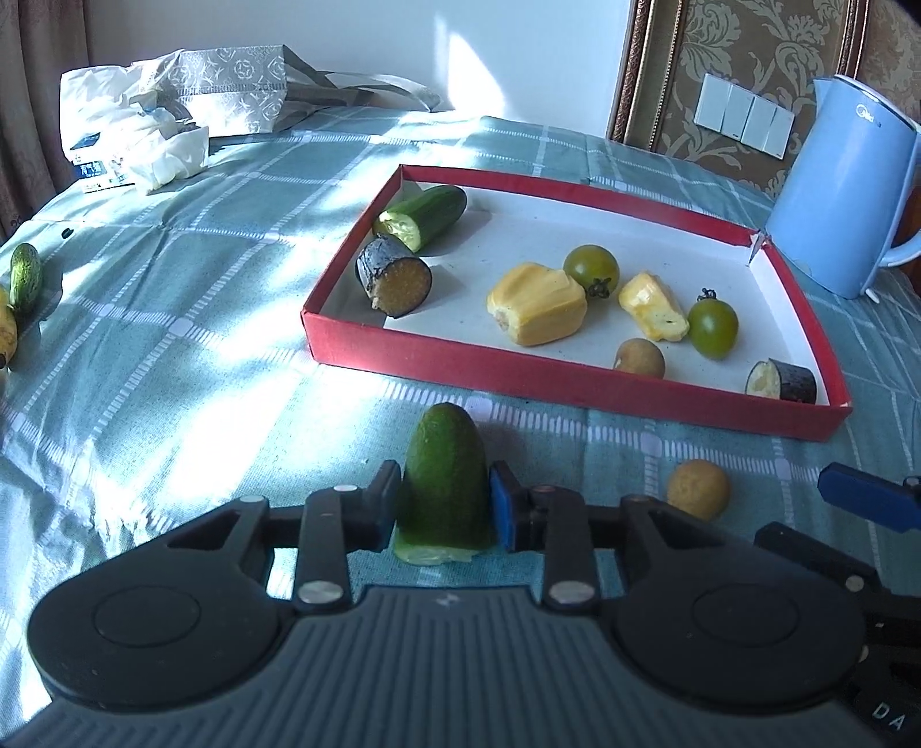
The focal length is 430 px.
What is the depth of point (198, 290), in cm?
24.8
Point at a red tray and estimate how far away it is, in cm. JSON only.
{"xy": [689, 248], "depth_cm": 30.6}
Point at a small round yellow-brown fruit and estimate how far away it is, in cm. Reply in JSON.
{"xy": [698, 484], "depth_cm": 15.4}
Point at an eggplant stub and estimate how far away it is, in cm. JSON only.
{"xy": [395, 279], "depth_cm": 22.1}
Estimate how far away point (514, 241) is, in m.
0.296
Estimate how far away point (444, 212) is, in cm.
27.9
